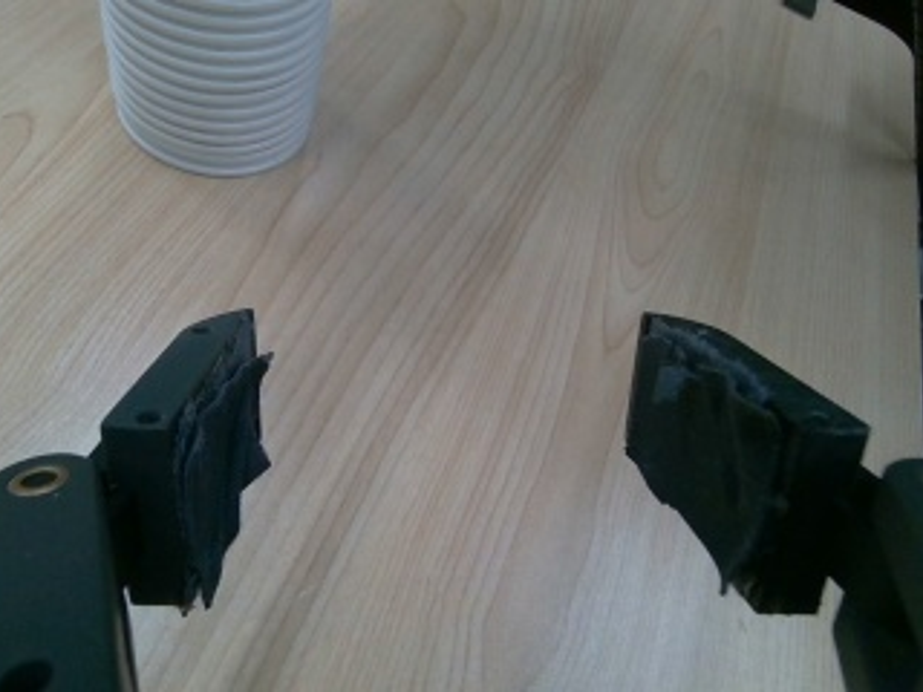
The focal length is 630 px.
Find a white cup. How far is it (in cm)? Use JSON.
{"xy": [214, 61], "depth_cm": 18.5}
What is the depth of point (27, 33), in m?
0.239
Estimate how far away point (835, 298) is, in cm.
26.4
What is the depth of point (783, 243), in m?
0.275
